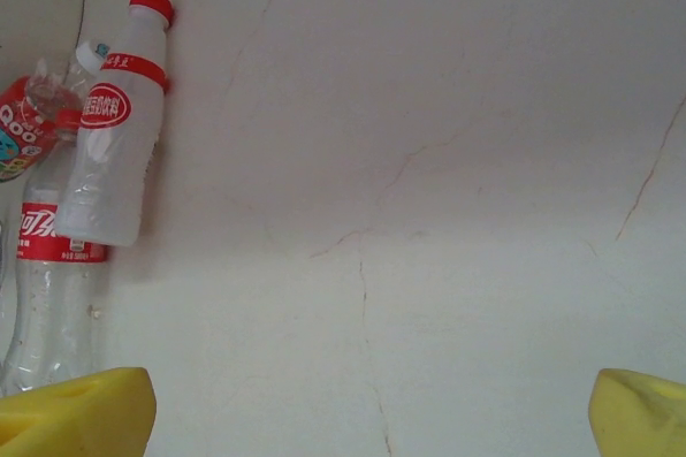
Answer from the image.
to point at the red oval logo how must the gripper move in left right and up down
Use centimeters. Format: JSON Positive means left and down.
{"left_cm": 19.1, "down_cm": -0.4}

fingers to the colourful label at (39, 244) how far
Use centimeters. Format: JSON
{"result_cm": 36.8}

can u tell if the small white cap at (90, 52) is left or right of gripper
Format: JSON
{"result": "left"}

